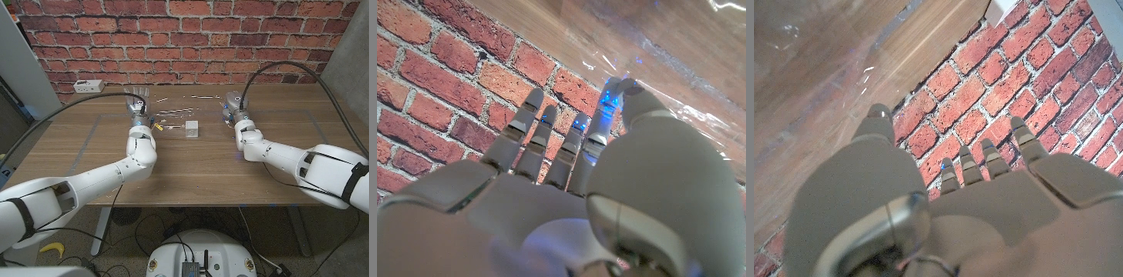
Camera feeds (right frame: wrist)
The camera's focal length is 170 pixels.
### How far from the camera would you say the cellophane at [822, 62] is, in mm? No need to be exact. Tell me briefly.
Around 172 mm.

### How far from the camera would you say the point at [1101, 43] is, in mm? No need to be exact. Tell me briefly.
Around 511 mm.

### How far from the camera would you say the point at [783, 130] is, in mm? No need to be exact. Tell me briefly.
Around 203 mm.

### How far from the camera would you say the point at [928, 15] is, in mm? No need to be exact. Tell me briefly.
Around 253 mm.

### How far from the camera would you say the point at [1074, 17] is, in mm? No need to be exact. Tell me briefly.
Around 500 mm.

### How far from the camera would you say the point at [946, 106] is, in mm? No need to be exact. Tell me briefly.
Around 489 mm.

